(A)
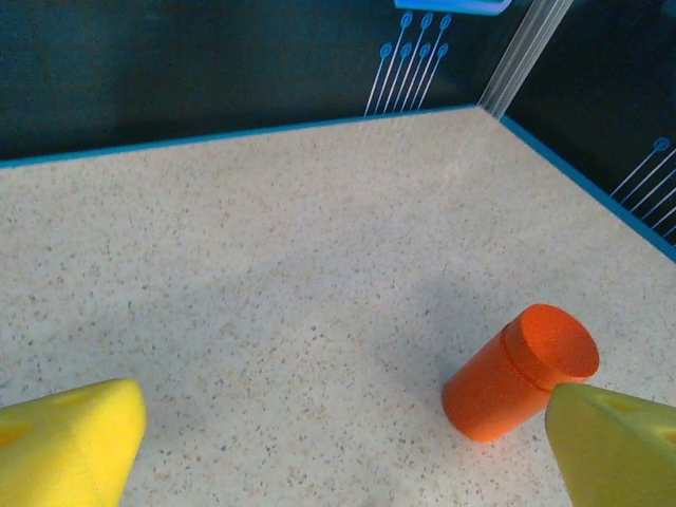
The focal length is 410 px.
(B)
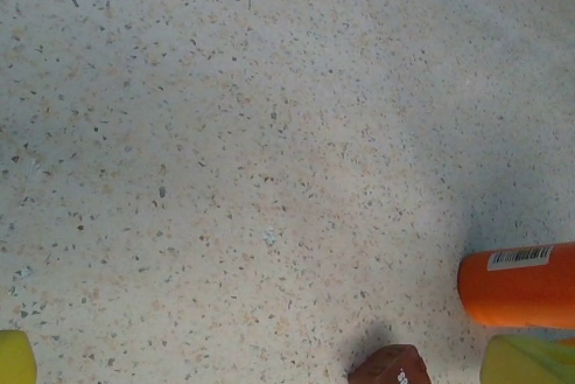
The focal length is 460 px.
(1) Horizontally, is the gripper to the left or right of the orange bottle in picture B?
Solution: left
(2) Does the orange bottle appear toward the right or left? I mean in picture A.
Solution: right
